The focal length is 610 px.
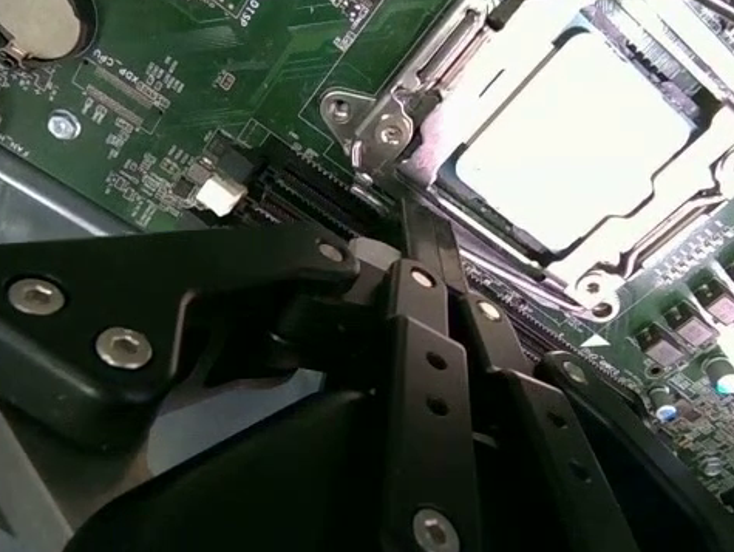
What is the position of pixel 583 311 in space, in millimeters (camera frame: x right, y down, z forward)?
(63, 10, 177)

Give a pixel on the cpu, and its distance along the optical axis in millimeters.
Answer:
[589, 124], 139 millimeters

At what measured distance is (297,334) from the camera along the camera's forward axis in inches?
4.38

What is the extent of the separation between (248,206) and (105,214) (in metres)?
0.046

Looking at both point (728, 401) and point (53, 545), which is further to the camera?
point (728, 401)

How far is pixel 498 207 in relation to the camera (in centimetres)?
15.2

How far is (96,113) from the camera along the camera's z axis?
0.153 metres

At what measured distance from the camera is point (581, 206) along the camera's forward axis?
152 millimetres

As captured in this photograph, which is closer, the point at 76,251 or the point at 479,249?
the point at 76,251

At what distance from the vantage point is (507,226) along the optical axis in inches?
6.35

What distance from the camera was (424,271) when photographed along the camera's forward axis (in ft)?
0.408

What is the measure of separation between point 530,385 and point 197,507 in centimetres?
5.8

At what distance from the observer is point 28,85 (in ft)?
0.492

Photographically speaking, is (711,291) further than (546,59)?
Yes

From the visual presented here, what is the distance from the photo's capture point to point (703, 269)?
16.9 centimetres

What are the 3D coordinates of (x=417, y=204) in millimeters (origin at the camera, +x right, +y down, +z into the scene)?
(13, -18, 154)
